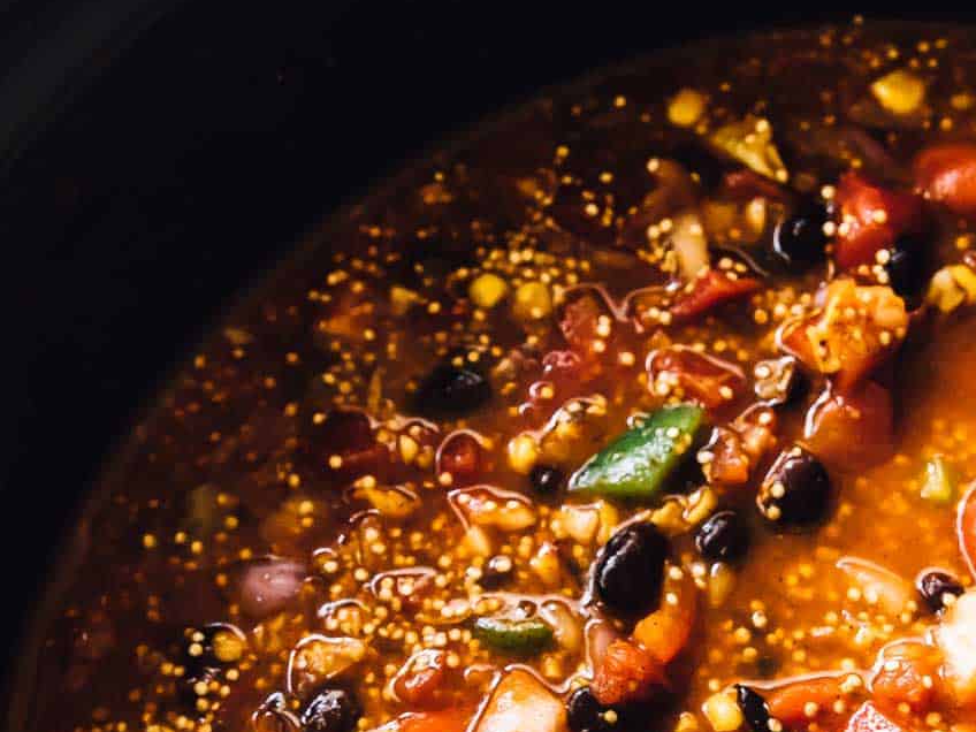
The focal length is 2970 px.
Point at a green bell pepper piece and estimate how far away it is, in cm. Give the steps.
Location: (642, 454)
Endpoints: (577, 494), (702, 412)
Span in the image = sqrt((702 - 577)**2 + (494 - 412)**2) = 149 px
Real span ~ 2.5 cm
Distance = focal length * real span / span in the image = 2970 * 2.5 / 149 = 49.8 cm
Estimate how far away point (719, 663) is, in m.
0.494
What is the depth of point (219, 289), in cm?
51.4
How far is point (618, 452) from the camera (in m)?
0.504
